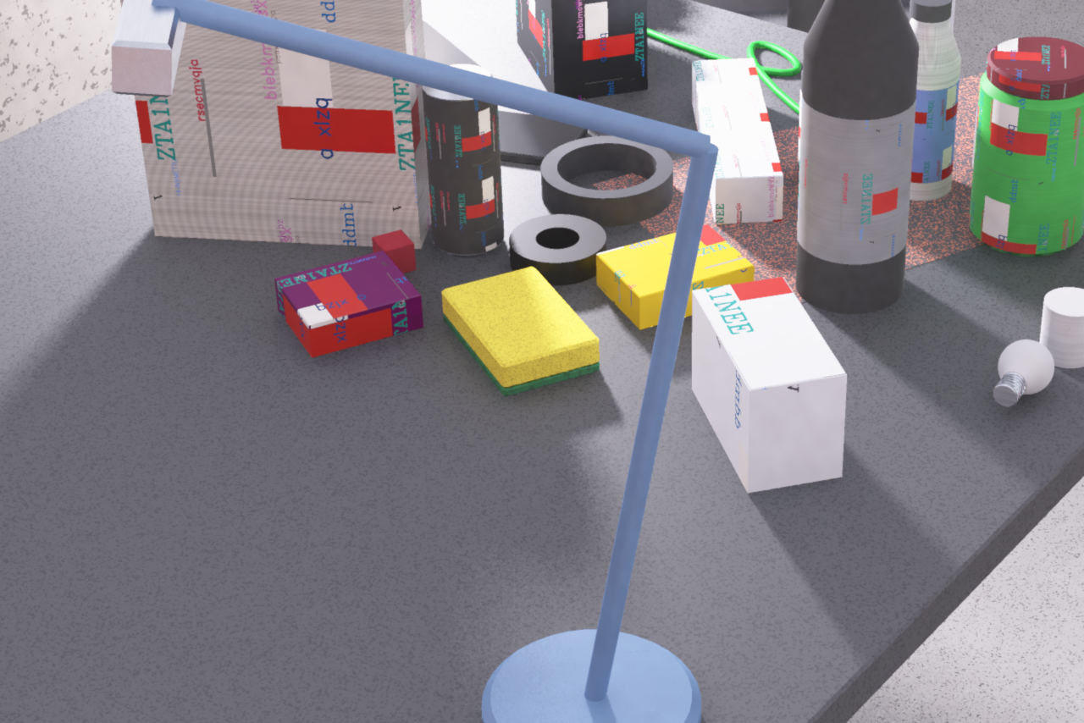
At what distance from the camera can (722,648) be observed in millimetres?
1248

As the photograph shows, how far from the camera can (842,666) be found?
1232mm

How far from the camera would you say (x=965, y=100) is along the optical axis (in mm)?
1809

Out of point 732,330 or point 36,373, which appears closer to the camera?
point 732,330

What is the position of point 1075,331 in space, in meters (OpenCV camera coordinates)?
(0.351, -0.020, 1.459)

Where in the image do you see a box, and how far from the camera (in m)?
(349, 303), 1.522 m

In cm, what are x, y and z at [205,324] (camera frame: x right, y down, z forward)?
(-23.6, -2.6, 155.8)

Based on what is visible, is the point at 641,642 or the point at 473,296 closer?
the point at 641,642

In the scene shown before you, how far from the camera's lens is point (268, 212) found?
163.8 cm

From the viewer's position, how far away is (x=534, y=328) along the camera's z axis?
1490mm

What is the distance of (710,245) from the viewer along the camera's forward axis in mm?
1571

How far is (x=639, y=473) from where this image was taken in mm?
1107

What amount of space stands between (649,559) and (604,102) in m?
0.610

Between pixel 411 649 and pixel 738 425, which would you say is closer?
pixel 411 649

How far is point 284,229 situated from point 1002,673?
4.322 feet

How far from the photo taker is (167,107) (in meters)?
1.602

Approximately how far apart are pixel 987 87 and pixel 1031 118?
42mm

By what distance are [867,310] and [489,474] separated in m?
0.315
